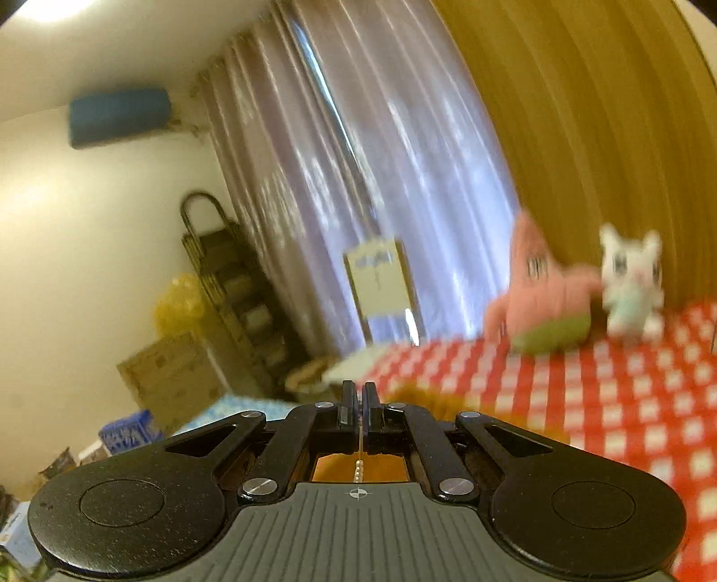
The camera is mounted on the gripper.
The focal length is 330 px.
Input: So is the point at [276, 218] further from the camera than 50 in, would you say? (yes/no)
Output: Yes
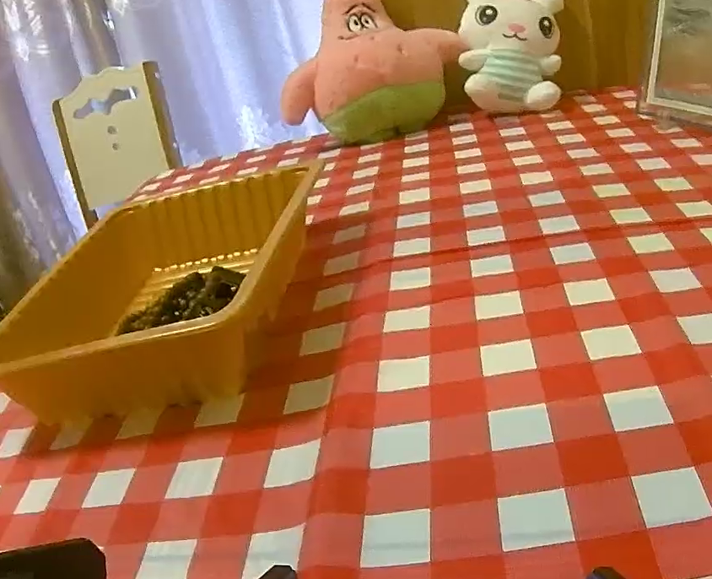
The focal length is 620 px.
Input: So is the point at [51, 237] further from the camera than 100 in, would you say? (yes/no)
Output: No
